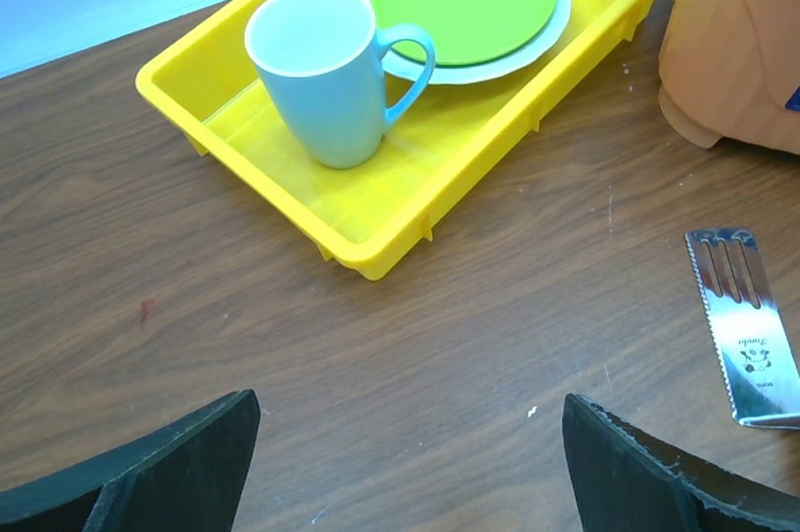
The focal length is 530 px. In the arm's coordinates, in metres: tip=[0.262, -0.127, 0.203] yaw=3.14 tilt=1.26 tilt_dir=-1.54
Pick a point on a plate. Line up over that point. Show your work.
Plate: at (396, 65)
Where the gripper would land: (448, 483)
Gap right in the picture: about -0.033 m
Gap up in the picture: about 0.300 m
Picture right, in the arm's axes = (cos(yaw), sin(yaw)) = (cos(3.14), sin(3.14)) = (-1.000, 0.002)
Picture up, in the arm's axes = (-sin(yaw), cos(yaw)) = (-0.002, -1.000)
Move = gap right * picture right + gap up * picture up = -0.033 * (-1.000, 0.002) + 0.300 * (-0.002, -1.000) = (0.032, -0.300) m
Goal = tip + move = (0.262, -0.127) + (0.032, -0.300) = (0.294, -0.427) m
Length of the move = sqrt(0.032^2 + (-0.300)^2) = 0.302 m
Lined up already (within 0.02 m)? 0.302 >= 0.02, so no
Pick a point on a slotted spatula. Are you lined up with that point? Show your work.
Slotted spatula: at (754, 351)
Where the gripper would land: (448, 483)
Gap right in the picture: about 0.200 m
Gap up in the picture: about 0.079 m
Picture right, in the arm's axes = (cos(yaw), sin(yaw)) = (cos(3.14), sin(3.14)) = (-1.000, 0.002)
Picture up, in the arm's axes = (-sin(yaw), cos(yaw)) = (-0.002, -1.000)
Move = gap right * picture right + gap up * picture up = 0.200 * (-1.000, 0.002) + 0.079 * (-0.002, -1.000) = (-0.200, -0.079) m
Goal = tip + move = (0.262, -0.127) + (-0.200, -0.079) = (0.062, -0.206) m
Length of the move = sqrt((-0.200)^2 + (-0.079)^2) = 0.215 m
Lined up (within 0.02 m)? 0.215 >= 0.02, so no
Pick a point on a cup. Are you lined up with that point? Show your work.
Cup: at (315, 43)
Where the gripper would land: (448, 483)
Gap right in the picture: about -0.079 m
Gap up in the picture: about 0.270 m
Picture right, in the arm's axes = (cos(yaw), sin(yaw)) = (cos(3.14), sin(3.14)) = (-1.000, 0.002)
Picture up, in the arm's axes = (-sin(yaw), cos(yaw)) = (-0.002, -1.000)
Move = gap right * picture right + gap up * picture up = -0.079 * (-1.000, 0.002) + 0.270 * (-0.002, -1.000) = (0.078, -0.270) m
Goal = tip + move = (0.262, -0.127) + (0.078, -0.270) = (0.340, -0.397) m
Length of the move = sqrt(0.078^2 + (-0.270)^2) = 0.281 m
Lined up (within 0.02 m)? 0.281 >= 0.02, so no
